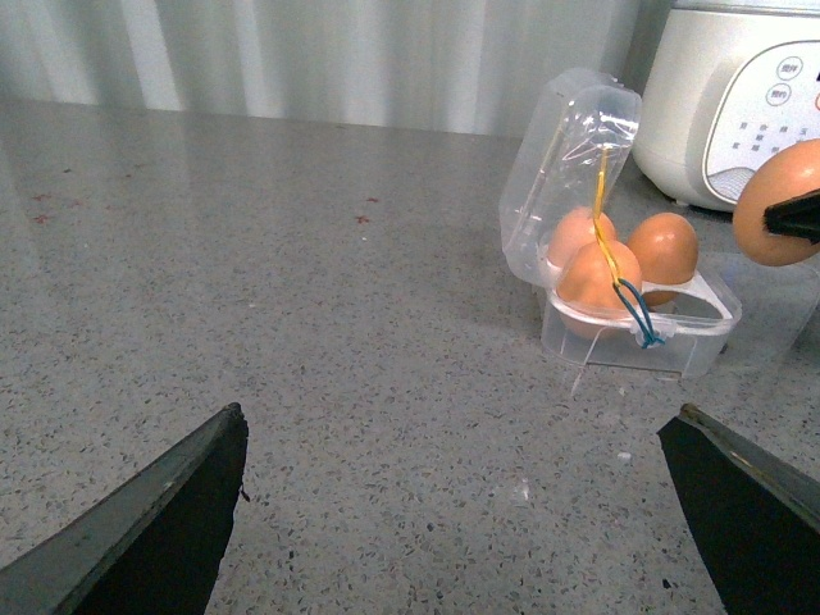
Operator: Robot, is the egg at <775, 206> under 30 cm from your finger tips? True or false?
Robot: true
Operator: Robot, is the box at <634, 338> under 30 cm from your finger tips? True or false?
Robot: true
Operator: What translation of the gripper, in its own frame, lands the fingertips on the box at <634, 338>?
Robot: right by 10.7 cm; down by 7.2 cm; forward by 14.3 cm
